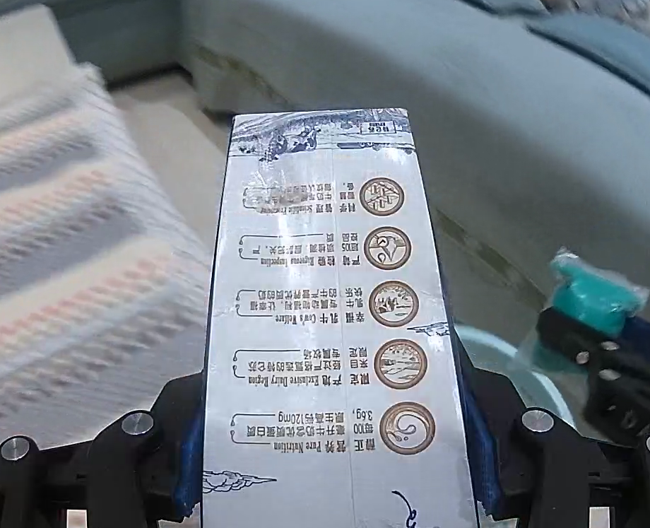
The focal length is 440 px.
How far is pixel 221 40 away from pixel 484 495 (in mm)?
1080

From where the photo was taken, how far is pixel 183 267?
0.942 feet

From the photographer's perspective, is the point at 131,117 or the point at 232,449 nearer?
the point at 232,449

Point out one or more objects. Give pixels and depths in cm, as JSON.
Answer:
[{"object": "white milk carton", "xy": [333, 365], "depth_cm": 9.4}, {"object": "striped counter", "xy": [8, 244], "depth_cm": 27.5}, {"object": "teal packet", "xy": [595, 294], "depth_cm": 16.1}]

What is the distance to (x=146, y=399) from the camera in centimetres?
22.1

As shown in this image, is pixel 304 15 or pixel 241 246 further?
pixel 304 15

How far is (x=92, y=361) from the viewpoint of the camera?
23.0cm

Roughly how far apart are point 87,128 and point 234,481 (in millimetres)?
419

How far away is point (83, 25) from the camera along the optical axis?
0.948 m

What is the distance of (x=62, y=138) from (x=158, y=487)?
1.365 ft

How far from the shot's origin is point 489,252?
2.046ft

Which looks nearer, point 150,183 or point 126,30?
point 150,183

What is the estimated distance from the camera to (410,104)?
2.007 feet

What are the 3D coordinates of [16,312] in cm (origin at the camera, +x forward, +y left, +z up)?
(23.9, 20.8, -3.7)

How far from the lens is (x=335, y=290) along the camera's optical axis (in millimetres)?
103

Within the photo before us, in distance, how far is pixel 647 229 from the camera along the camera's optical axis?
0.414m

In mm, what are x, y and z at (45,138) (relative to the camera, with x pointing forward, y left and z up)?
(367, 289, 122)

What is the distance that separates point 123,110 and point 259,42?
55.2cm
